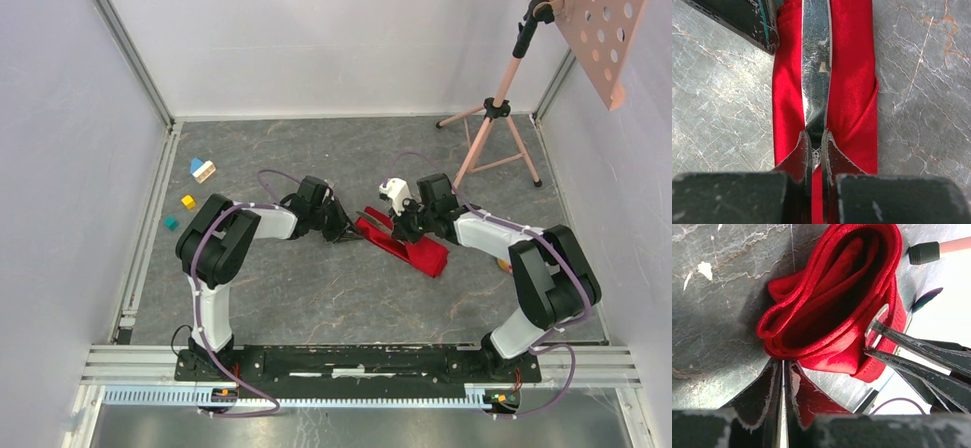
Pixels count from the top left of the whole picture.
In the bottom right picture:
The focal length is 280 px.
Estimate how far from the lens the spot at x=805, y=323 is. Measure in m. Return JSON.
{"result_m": 0.135}

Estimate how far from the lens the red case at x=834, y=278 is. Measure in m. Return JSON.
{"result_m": 0.131}

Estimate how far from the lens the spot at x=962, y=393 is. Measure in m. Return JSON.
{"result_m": 0.183}

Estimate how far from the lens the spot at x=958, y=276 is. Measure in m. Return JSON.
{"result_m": 0.615}

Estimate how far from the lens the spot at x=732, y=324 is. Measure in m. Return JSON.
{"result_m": 0.110}

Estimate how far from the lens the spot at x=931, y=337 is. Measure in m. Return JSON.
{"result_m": 0.698}

